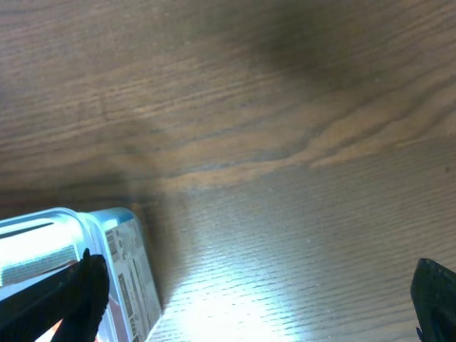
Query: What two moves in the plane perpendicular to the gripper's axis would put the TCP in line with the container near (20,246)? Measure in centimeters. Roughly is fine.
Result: left 17 / down 7
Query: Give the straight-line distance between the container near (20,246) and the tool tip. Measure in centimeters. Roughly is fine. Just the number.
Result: 21
